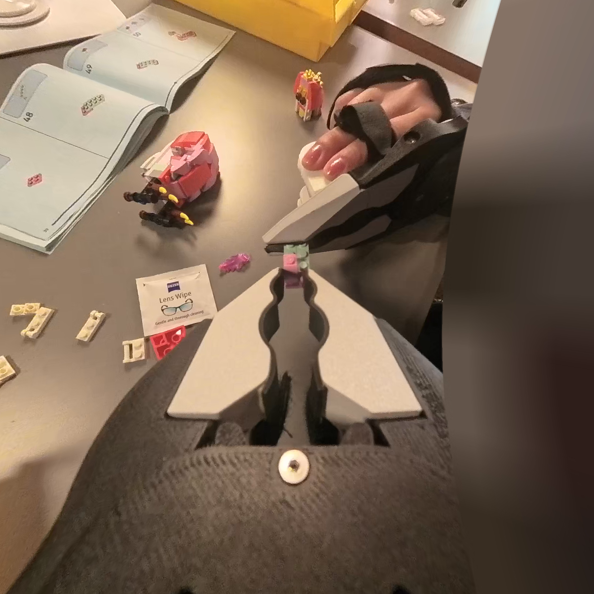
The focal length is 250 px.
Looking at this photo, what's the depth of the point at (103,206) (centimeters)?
I'd estimate 22.9 cm.

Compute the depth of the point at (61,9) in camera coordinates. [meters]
Estimated at 0.318 m.

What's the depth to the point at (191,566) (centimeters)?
Roughly 3.9 cm from the viewpoint.

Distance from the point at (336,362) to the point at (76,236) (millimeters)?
Somewhere around 254 mm.

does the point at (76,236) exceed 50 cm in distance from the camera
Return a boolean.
False

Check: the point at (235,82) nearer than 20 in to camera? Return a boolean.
True

